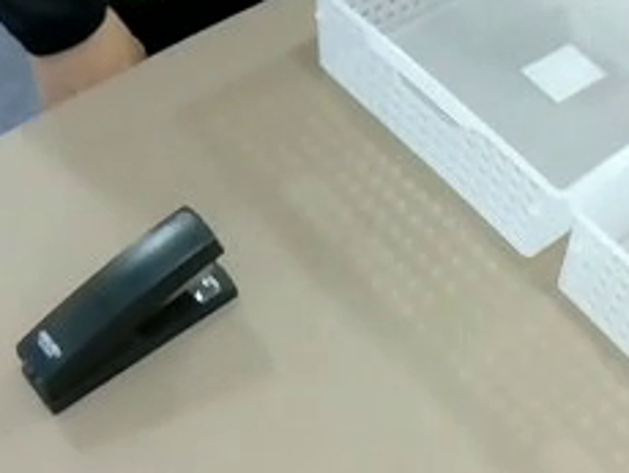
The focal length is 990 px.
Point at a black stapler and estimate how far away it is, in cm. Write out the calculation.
Pixel: (165, 282)
Edge pixels: (25, 375), (221, 244)
Apparent span = √((221 − 25)² + (375 − 244)²) = 236 px
Physical span ≈ 11.6 cm
Depth = focal length × physical span / apparent span = 990 × 11.6 / 236 = 48.7 cm
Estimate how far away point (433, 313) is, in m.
0.54
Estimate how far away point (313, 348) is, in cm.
52.3
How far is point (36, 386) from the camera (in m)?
0.48
